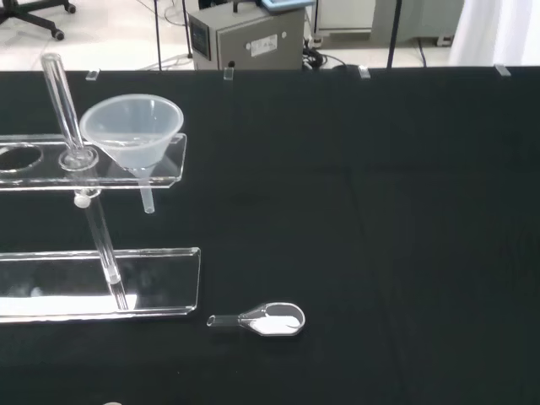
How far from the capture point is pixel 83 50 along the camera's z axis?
2.295m

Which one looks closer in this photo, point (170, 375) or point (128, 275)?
point (170, 375)

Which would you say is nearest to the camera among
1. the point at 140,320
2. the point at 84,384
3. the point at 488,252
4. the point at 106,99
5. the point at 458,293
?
the point at 84,384

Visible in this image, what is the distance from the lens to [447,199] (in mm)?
745

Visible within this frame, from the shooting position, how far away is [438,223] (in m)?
0.706

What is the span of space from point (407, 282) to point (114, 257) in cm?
34.7

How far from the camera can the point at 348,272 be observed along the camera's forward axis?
2.079 ft

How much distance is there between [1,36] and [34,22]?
0.161 m

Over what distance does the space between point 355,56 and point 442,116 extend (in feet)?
4.712

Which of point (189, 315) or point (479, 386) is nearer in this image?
point (479, 386)

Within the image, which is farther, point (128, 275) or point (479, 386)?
point (128, 275)

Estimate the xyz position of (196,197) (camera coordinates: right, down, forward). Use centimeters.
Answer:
(-10.9, -0.8, 73.4)

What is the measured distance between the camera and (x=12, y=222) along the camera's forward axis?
0.688 metres

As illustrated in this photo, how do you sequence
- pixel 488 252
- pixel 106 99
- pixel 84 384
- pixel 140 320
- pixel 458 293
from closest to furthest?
pixel 84 384
pixel 140 320
pixel 458 293
pixel 488 252
pixel 106 99

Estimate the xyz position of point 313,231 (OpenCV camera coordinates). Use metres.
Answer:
(0.055, 0.038, 0.687)

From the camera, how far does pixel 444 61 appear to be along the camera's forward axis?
2250 millimetres

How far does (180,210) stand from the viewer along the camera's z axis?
2.339 ft

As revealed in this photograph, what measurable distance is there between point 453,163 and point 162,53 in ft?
5.816

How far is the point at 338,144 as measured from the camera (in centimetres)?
84.3

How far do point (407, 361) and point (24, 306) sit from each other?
1.392 ft

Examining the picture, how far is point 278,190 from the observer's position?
75.0 centimetres

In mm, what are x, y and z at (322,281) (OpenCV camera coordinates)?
(61, 94, 622)

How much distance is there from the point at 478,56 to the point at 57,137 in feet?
4.461
